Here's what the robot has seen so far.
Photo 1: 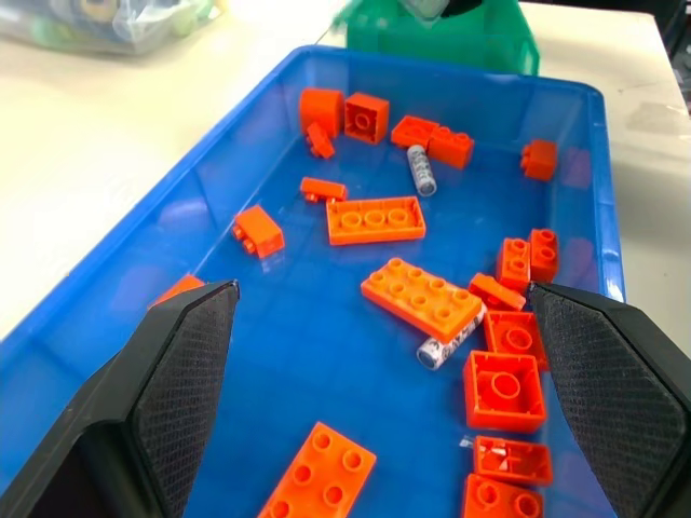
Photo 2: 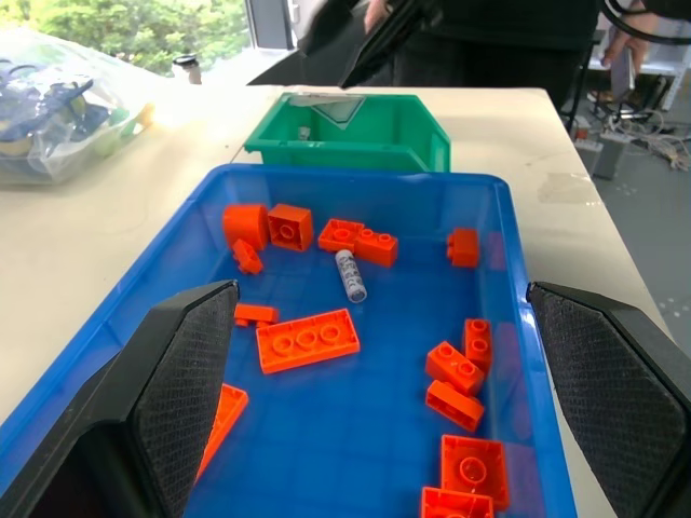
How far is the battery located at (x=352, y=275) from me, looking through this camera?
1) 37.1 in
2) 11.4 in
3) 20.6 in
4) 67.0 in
2)
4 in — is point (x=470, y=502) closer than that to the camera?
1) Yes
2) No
2)
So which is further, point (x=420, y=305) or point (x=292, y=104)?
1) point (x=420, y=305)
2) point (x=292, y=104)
2)
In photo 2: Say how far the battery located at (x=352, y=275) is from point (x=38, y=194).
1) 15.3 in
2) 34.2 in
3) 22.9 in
1)
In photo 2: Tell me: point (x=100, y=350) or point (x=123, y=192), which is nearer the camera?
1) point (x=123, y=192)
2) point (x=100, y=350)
2)
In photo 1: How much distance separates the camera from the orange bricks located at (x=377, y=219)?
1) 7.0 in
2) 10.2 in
2)
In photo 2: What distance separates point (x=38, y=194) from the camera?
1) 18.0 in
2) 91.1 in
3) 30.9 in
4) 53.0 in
1)
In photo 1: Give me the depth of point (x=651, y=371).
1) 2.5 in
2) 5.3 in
1)
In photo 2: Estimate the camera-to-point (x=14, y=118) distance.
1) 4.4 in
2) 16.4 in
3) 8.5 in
2)
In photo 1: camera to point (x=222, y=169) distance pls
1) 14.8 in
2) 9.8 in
2)
